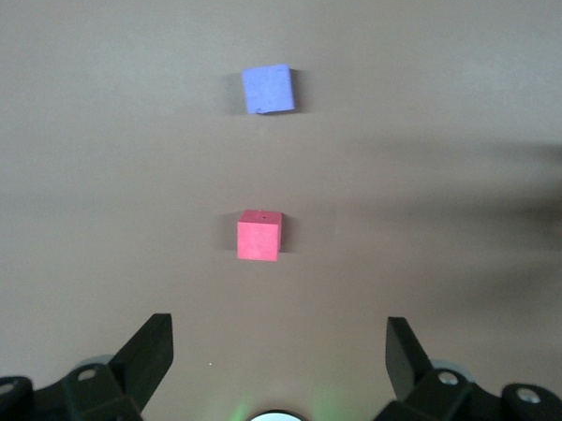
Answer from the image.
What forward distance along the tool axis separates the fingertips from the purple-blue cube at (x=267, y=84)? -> 337mm
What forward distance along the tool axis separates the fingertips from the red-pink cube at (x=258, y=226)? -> 372mm
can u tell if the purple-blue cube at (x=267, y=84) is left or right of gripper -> left
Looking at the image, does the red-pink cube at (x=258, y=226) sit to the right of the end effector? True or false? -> false
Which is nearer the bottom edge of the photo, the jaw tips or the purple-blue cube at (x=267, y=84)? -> the jaw tips
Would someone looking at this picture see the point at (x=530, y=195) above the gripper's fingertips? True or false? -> true
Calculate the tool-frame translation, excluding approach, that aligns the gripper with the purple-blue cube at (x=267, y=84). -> left 37mm, up 188mm
